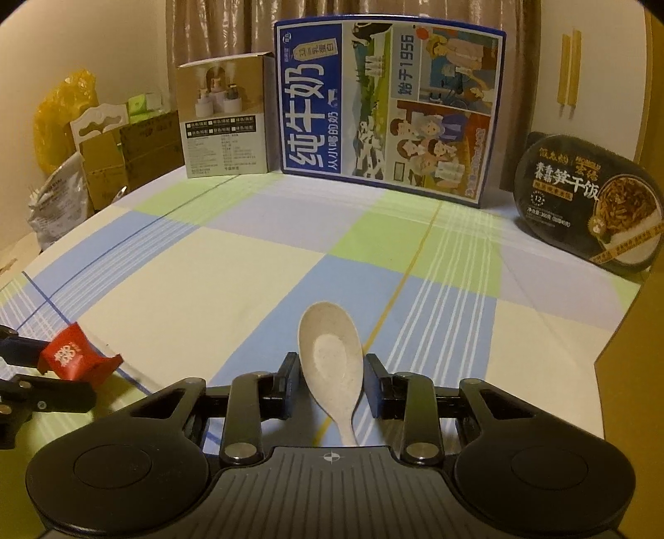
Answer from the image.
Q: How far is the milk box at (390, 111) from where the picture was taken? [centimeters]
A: 31.8 cm
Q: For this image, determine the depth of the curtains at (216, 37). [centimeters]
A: 109.6 cm
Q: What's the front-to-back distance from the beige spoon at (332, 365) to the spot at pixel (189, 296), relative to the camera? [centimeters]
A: 7.0 cm
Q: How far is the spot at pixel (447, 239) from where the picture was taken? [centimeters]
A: 28.6 cm
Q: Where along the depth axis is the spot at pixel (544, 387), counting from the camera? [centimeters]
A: 15.2 cm
